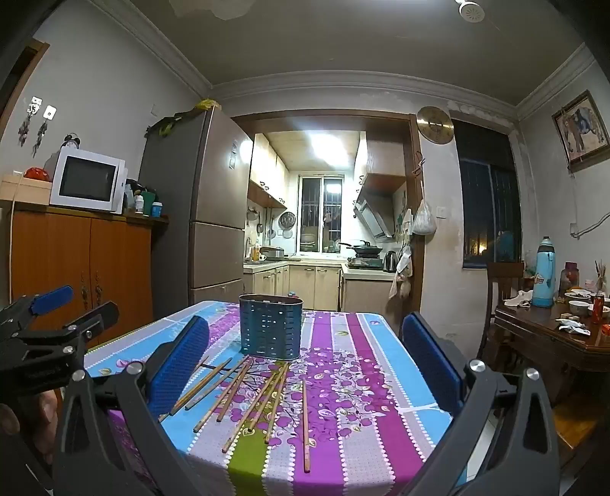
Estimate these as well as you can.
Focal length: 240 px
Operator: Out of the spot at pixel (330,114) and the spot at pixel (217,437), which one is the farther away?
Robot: spot at pixel (330,114)
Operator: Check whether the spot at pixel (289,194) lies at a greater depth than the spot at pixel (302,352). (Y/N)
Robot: Y
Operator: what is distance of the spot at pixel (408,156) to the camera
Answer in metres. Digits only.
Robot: 1.74
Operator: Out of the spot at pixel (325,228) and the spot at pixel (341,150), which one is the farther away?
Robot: spot at pixel (325,228)
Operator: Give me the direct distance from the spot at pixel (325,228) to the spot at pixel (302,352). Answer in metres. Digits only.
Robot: 3.55
